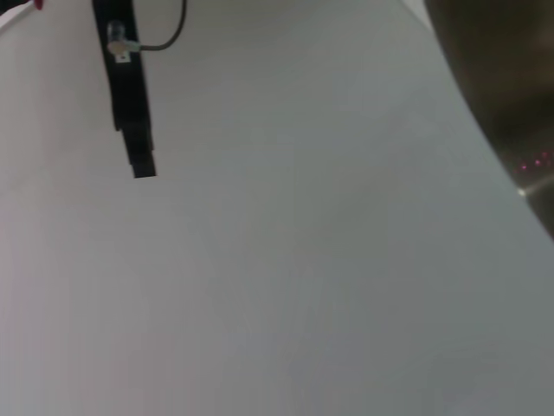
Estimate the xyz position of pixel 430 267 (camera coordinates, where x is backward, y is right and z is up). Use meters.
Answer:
(-0.440, 0.132, -0.047)

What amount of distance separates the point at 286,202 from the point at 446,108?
0.15 m

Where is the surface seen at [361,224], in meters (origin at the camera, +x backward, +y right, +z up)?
(-0.441, 0.075, -0.012)

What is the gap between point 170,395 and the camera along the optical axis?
43.9cm

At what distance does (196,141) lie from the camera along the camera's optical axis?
0.46 metres

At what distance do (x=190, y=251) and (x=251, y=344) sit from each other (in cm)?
9.3

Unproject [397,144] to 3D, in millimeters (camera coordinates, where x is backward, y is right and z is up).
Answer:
(-439, 105, 55)

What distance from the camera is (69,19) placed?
1.498 feet

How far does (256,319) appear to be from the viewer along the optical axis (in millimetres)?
440

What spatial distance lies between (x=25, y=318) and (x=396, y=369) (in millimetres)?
321

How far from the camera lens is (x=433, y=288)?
1.447 feet

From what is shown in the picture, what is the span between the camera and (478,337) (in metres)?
0.45

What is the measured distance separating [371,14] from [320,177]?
5.52 inches

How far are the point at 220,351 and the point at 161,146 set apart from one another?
7.12 inches

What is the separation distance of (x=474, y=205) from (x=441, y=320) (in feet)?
0.33

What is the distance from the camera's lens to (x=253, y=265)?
1.452 ft

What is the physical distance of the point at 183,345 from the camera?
0.44 m

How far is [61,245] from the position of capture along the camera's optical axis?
1.503 feet
